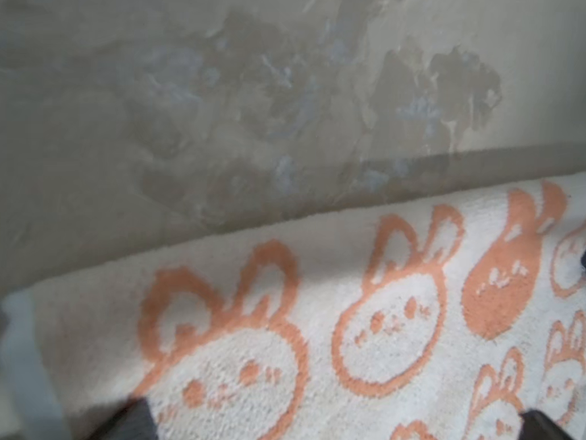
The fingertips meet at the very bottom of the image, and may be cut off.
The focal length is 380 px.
What is the distance that the fingertips are from the towel at 339,352?
0.030m
